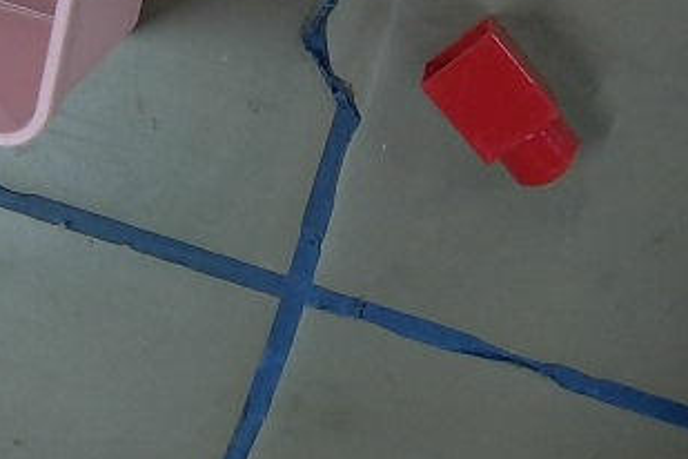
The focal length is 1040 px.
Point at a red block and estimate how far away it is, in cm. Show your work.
Position in the image: (482, 81)
Edge pixels: (453, 46), (557, 176)
Span in pixels = sqrt((557 - 453)^2 + (176 - 46)^2) = 166 px
True span: about 5.8 cm
Distance from the camera = focal length * true span / span in pixels = 1040 * 5.8 / 166 = 36.3 cm
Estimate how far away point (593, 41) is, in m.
0.371
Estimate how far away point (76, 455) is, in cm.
44.3
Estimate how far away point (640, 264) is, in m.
0.393
